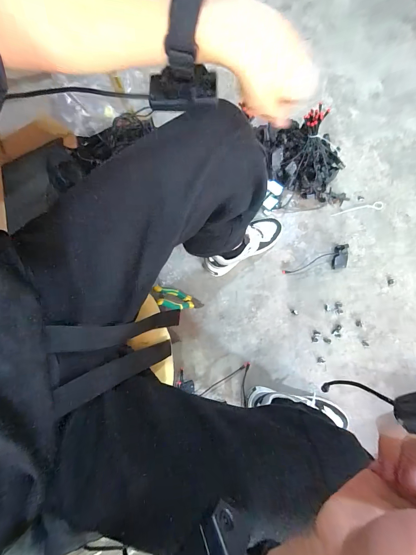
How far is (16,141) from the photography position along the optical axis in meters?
0.883

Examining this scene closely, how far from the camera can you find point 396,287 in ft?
2.710

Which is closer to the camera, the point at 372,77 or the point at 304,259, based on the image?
the point at 304,259

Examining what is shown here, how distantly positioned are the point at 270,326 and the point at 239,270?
195 millimetres

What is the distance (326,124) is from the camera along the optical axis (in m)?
0.976

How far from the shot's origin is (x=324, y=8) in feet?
3.636

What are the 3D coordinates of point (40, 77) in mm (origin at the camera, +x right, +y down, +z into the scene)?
(-635, -757, 996)

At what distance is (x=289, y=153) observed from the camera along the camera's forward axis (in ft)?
2.900

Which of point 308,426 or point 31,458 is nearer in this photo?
point 31,458

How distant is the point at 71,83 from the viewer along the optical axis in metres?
0.689

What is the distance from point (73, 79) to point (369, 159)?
962 mm

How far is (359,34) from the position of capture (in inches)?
42.25

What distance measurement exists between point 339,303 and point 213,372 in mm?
441

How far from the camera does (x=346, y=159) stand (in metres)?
0.929

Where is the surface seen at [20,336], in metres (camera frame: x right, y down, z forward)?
(-0.205, 0.064, 0.288)

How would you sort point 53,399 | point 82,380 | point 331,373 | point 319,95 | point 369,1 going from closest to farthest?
point 53,399
point 82,380
point 331,373
point 319,95
point 369,1

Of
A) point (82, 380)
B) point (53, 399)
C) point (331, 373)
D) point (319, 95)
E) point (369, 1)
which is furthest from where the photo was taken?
point (369, 1)

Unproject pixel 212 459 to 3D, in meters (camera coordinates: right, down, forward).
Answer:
(0.006, 0.208, 0.300)

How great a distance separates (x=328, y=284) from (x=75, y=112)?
900 mm

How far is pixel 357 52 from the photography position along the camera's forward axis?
105.1 cm

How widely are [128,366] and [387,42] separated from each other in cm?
153.7

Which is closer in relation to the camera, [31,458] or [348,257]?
[31,458]

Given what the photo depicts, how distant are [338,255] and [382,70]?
0.815 metres
